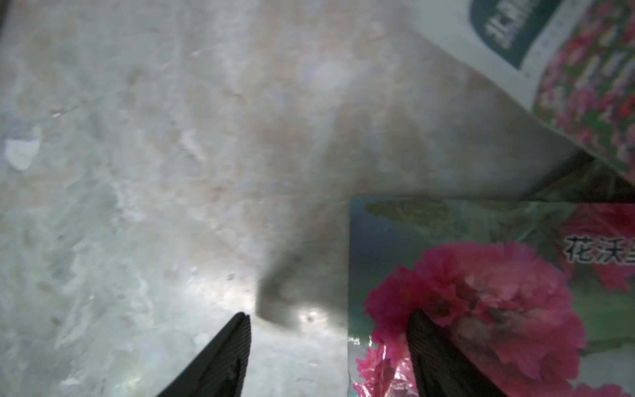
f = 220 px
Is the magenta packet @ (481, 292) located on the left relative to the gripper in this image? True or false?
False
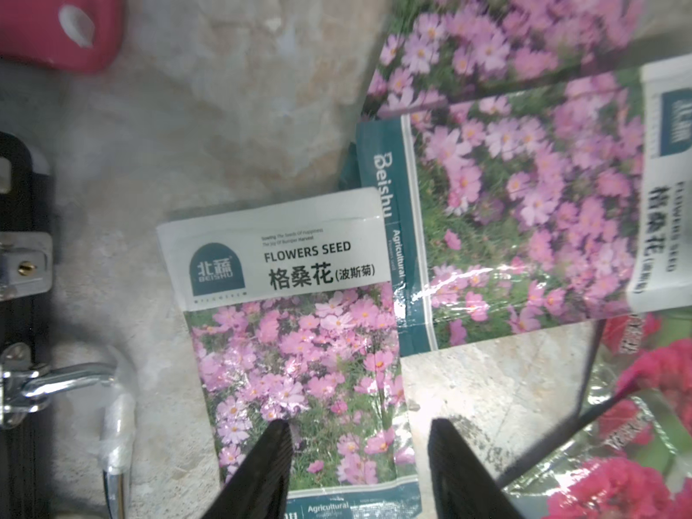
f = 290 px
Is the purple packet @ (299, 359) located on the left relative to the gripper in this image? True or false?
True
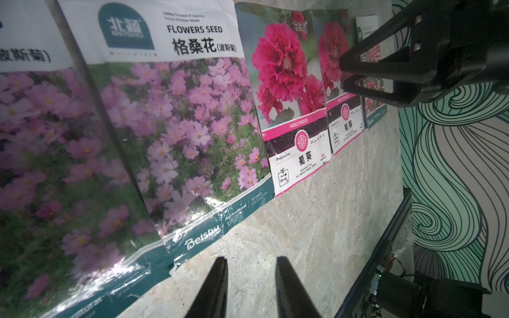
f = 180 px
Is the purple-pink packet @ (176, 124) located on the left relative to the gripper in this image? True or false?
True
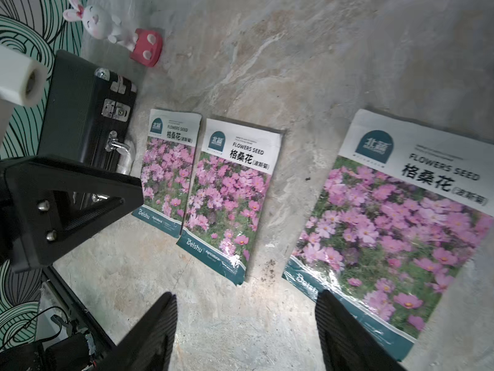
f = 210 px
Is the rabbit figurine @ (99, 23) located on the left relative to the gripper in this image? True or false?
True
